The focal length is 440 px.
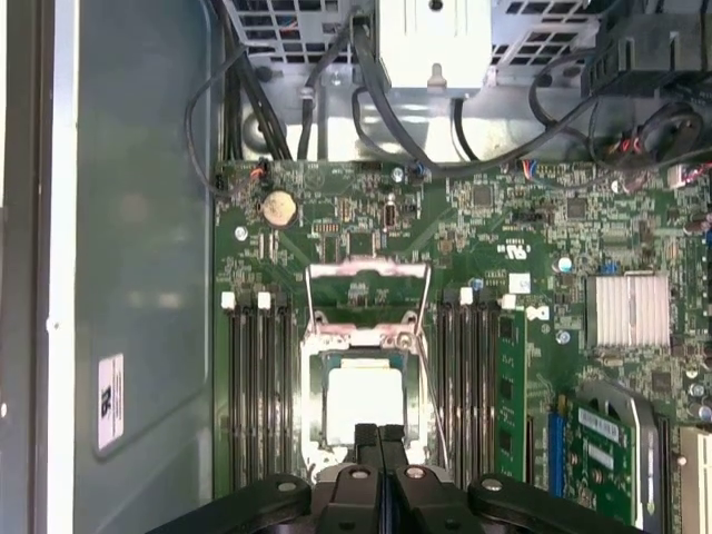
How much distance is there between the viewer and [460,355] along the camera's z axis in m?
0.263

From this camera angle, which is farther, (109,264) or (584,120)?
(584,120)

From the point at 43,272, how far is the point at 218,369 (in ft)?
0.519

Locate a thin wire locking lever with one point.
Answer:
(435,408)

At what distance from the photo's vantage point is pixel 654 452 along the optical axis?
19.7cm

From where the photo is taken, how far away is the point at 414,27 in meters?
0.188

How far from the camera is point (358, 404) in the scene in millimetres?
257

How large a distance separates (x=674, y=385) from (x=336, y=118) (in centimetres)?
26.8

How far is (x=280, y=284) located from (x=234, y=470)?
0.374ft

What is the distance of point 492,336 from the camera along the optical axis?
0.260 m

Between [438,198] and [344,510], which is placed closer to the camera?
[344,510]

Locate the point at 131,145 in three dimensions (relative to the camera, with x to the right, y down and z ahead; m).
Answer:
(-0.083, -0.048, 0.165)

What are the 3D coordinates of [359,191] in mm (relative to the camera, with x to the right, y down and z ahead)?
(4, -49, 268)

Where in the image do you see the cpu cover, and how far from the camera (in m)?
(367, 270), 0.266 m

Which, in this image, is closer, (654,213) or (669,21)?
(669,21)

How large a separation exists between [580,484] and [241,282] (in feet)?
0.723

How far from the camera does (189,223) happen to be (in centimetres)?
23.3

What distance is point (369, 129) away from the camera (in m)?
0.283

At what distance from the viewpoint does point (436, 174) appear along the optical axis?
252 millimetres
